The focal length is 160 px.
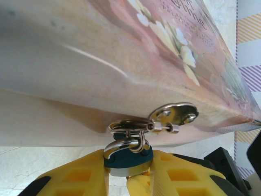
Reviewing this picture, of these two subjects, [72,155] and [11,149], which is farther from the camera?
[72,155]

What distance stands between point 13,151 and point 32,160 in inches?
0.77

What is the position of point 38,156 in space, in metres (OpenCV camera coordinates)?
(-0.088, 0.057, 0.155)

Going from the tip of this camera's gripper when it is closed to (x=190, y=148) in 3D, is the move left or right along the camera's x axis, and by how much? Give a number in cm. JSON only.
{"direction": "right", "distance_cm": 13.1}

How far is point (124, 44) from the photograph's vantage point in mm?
43

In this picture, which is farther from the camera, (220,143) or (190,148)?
(220,143)

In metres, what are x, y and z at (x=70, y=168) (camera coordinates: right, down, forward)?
(-0.025, 0.031, 0.070)

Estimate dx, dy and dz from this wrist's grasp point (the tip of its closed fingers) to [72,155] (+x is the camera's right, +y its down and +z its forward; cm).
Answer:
(-6.3, 2.8, 8.4)

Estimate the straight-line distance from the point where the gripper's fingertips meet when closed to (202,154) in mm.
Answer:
342

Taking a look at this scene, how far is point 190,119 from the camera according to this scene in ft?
0.204

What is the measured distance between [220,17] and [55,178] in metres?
0.538

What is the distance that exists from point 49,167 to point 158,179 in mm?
137

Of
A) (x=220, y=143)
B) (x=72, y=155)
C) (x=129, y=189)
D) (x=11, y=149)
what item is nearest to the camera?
(x=129, y=189)

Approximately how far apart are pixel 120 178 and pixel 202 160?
12.4 cm

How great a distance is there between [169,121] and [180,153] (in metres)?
0.284

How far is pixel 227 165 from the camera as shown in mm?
144

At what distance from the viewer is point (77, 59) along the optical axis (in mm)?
37

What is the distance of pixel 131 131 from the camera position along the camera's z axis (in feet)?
0.228

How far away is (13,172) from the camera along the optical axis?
0.466ft

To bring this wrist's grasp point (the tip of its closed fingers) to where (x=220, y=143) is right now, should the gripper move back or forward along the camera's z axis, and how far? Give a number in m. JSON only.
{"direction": "forward", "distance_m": 0.351}

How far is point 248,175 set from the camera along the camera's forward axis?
538 mm

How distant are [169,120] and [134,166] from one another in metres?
0.029

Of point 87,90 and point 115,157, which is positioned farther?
point 115,157

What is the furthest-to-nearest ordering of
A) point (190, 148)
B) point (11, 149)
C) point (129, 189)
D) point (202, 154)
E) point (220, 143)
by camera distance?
1. point (220, 143)
2. point (202, 154)
3. point (190, 148)
4. point (11, 149)
5. point (129, 189)

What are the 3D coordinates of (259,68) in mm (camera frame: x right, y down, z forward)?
(436, -100, 526)

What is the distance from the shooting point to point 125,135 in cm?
7.1

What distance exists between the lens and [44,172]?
6.23 inches
